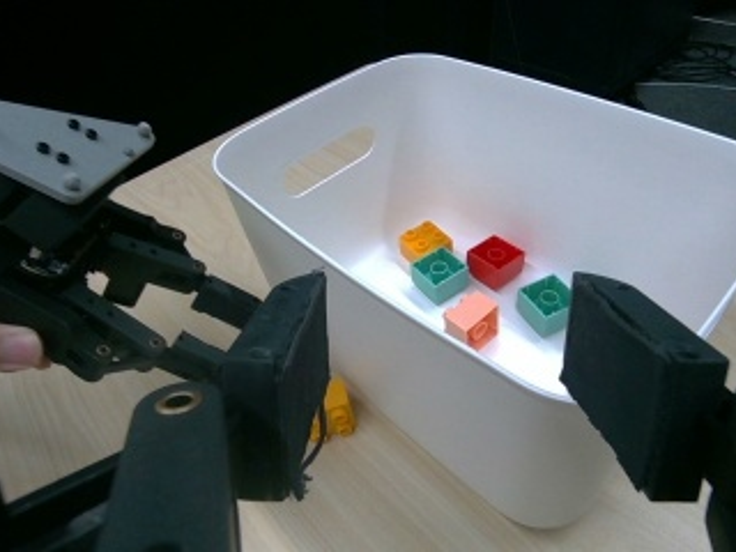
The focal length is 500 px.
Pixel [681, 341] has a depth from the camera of 70 mm.
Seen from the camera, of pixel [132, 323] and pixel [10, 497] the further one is pixel [10, 497].
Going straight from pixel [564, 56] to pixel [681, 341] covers 1833 mm.
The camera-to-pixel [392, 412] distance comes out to 290 mm.
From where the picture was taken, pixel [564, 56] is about 1626 mm away.
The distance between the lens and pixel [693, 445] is 68 mm.
